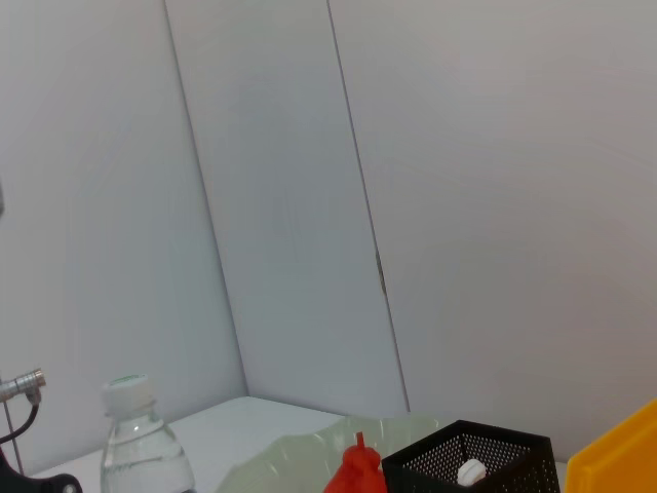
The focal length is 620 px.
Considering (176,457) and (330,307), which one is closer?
(176,457)

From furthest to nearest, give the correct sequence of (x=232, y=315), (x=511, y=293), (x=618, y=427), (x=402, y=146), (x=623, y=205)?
(x=232, y=315) → (x=402, y=146) → (x=511, y=293) → (x=623, y=205) → (x=618, y=427)

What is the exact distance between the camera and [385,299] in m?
0.712

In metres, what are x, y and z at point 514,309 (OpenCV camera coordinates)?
(0.166, 0.057, 0.576)

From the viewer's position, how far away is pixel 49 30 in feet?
2.888

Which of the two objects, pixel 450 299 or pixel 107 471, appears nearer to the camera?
pixel 107 471

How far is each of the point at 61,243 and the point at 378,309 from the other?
46.3cm

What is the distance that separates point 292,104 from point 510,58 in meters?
0.320

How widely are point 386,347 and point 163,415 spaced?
0.413 m

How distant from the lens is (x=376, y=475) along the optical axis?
46.8 centimetres

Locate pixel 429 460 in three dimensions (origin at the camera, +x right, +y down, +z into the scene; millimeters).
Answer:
(61, 138, 404)

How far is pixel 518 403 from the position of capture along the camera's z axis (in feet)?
1.948

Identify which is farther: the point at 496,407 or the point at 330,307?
the point at 330,307

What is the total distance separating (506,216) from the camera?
0.562 meters

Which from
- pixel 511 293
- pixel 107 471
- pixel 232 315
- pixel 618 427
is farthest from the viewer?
pixel 232 315

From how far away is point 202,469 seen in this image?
723mm

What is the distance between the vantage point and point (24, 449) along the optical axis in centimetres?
83.0

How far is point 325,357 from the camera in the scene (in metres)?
0.829

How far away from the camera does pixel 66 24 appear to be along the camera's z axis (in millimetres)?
894

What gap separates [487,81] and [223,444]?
0.543m

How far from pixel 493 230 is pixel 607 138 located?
0.133 meters

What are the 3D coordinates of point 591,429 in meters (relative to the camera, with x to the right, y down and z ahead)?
(0.220, 0.157, 0.539)
